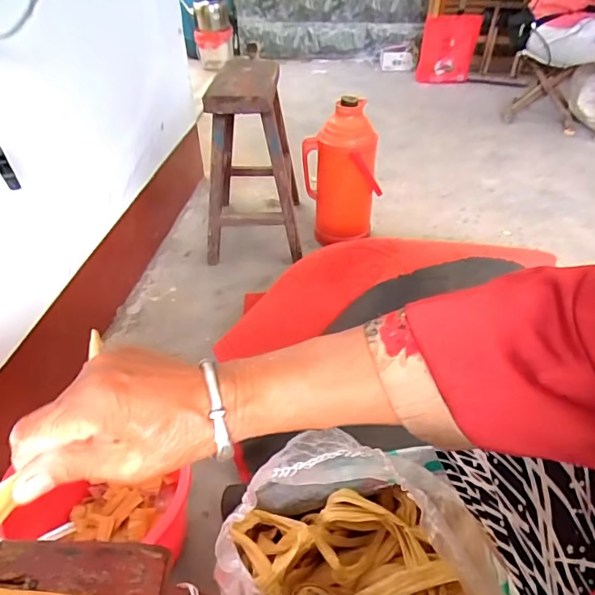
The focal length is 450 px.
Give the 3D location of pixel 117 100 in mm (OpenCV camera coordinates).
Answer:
(-547, -598, 1372)

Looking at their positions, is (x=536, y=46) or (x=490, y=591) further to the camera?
(x=536, y=46)

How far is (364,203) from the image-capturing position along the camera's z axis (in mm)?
1271

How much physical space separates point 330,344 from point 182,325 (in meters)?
0.809

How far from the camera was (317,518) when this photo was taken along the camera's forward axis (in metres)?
0.591

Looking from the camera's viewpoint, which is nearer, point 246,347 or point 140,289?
point 246,347

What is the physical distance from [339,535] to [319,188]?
34.40 inches

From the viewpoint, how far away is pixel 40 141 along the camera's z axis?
804mm

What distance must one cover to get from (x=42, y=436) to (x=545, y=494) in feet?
1.130

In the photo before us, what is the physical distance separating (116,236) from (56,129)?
1.057 ft

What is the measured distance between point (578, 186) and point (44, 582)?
186.8 centimetres

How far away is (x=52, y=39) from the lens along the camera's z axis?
1163 mm

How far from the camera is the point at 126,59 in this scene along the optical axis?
1267mm

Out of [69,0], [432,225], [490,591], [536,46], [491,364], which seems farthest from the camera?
[536,46]

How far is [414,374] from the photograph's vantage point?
0.864ft

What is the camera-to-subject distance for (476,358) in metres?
0.255

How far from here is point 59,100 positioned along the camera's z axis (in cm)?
78.6

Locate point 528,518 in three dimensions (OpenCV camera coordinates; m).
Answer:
(0.177, 0.170, 0.346)

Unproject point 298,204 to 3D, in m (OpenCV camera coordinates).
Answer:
(0.004, -0.304, 1.479)

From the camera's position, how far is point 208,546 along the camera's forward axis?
2.118ft

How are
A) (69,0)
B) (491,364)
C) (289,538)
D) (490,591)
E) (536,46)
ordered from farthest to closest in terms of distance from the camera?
(536,46), (69,0), (289,538), (490,591), (491,364)

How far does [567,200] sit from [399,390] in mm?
1588
